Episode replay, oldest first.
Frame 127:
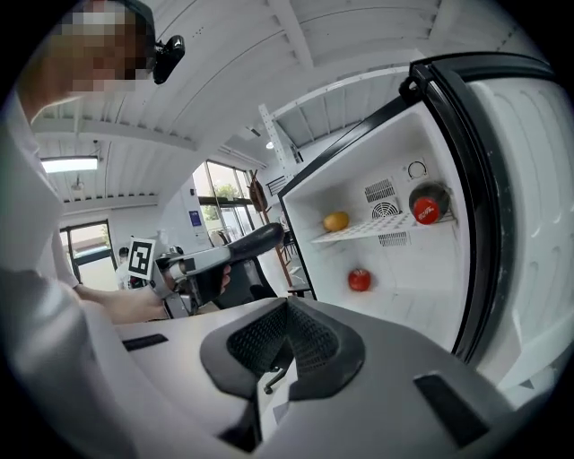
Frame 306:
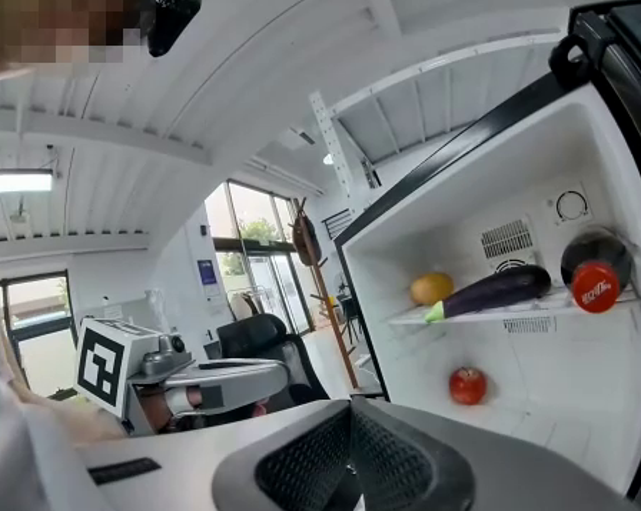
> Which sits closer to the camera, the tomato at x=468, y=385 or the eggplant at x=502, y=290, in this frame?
the eggplant
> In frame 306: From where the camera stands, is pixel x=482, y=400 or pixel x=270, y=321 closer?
pixel x=482, y=400
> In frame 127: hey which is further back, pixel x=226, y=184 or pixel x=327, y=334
pixel x=226, y=184
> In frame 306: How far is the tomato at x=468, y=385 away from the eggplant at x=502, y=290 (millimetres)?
278 mm
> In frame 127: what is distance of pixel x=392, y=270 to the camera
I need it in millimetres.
367 mm
